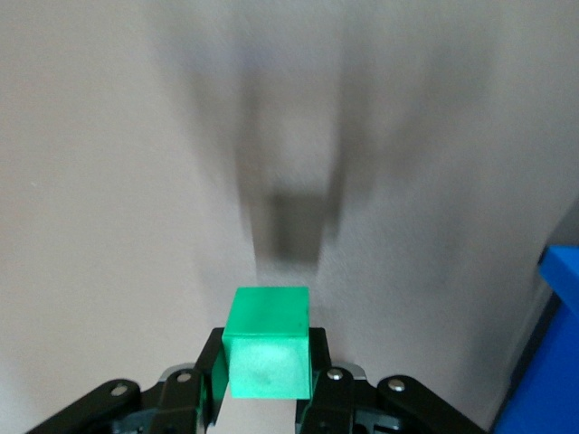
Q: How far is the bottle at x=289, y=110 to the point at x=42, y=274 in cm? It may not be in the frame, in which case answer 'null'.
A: null
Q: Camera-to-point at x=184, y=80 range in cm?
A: 15.9
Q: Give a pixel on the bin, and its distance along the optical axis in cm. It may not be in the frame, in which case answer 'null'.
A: x=561, y=362, 19.3 centimetres
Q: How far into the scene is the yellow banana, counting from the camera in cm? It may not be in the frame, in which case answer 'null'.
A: null
